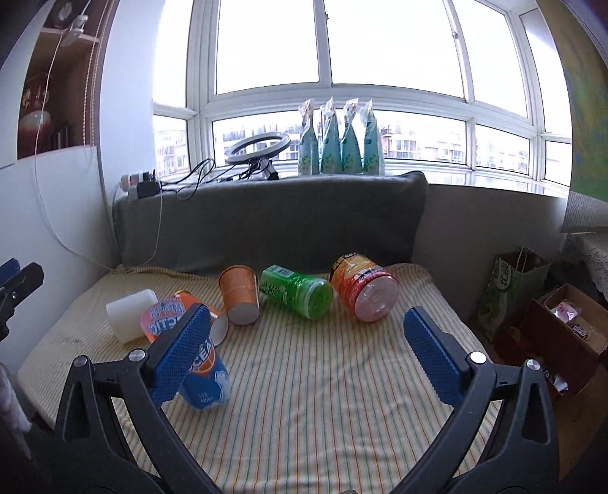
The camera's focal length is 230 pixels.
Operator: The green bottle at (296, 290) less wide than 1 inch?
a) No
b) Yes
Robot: a
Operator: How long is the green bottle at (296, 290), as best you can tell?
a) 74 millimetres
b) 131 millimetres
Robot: b
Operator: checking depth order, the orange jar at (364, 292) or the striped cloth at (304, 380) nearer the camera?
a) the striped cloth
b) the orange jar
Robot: a
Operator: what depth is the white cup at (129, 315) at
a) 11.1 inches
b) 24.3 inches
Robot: a
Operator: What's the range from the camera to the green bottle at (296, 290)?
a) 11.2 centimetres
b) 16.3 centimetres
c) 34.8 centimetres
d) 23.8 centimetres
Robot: c
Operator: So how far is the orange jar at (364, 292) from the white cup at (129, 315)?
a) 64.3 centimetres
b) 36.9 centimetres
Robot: b
